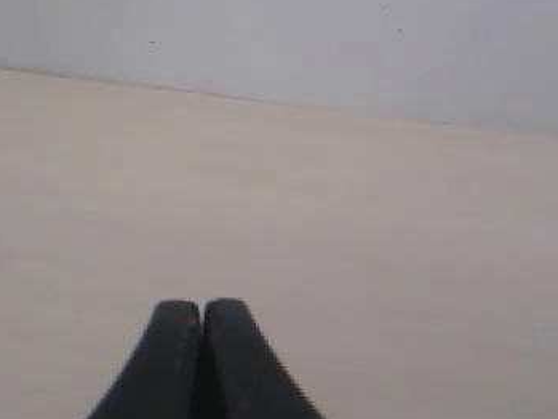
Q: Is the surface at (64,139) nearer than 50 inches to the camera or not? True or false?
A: true
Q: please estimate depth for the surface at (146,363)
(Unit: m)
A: around 0.10 meters
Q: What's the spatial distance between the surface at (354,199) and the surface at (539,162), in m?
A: around 0.18 meters
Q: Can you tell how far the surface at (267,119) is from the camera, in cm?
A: around 66 centimeters
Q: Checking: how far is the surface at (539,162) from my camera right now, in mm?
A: around 659 millimeters
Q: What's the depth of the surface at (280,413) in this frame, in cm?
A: around 9 centimeters
